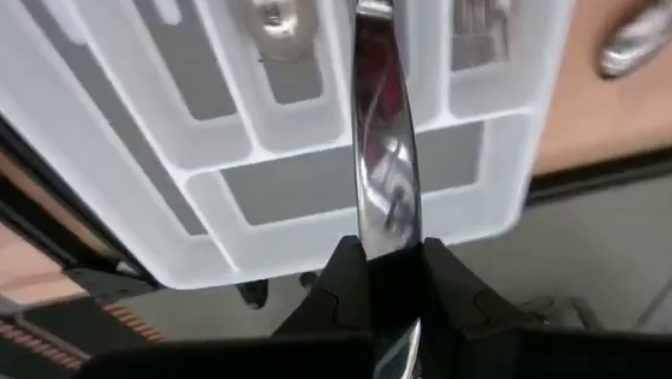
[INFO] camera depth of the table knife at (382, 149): 10cm
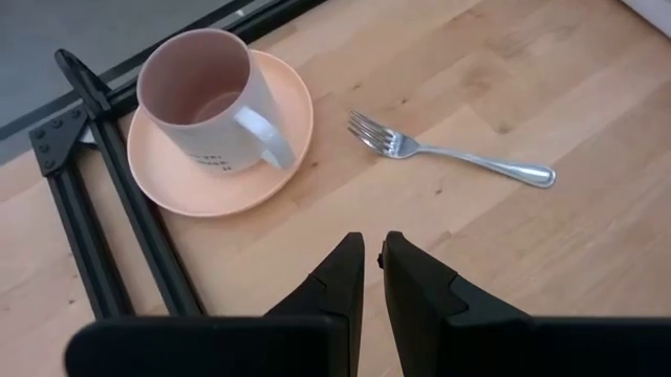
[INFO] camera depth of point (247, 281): 29cm
